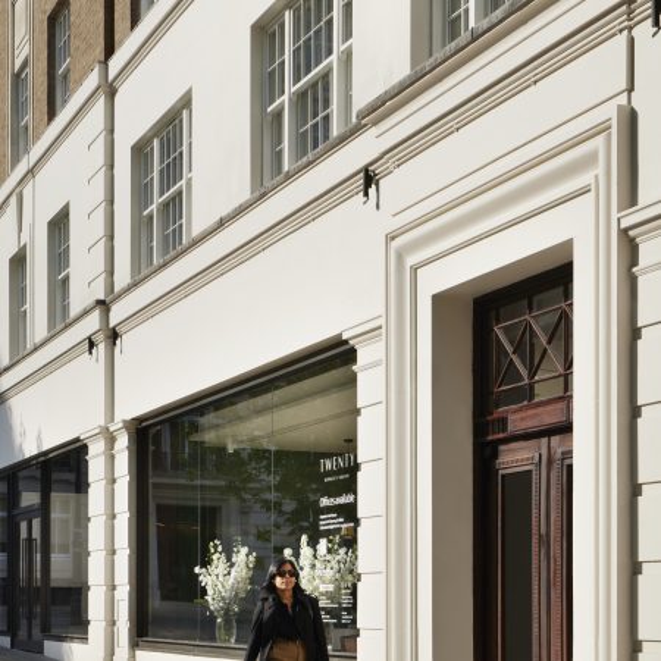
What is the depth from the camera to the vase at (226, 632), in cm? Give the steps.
Edge pixels: (226, 616), (226, 644)
Real size parallel to the image plane ≈ 31.6 cm
Size in pixels = 644 - 616 = 28 px
Focal length ≈ 1700 px
Depth = focal length * real size / size in pixels = 1700 * 31.6 / 28 = 1918.6 cm
